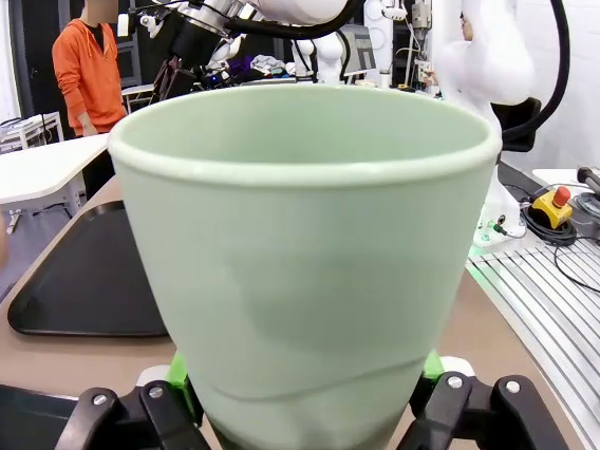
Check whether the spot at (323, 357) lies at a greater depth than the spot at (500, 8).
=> no
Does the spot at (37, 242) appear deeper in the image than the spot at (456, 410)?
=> yes
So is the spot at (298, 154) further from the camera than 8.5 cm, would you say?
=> yes
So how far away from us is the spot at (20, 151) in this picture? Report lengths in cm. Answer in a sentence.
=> I'd say 116.8 cm.
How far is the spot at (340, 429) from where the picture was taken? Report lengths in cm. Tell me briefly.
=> Estimated at 8.6 cm.
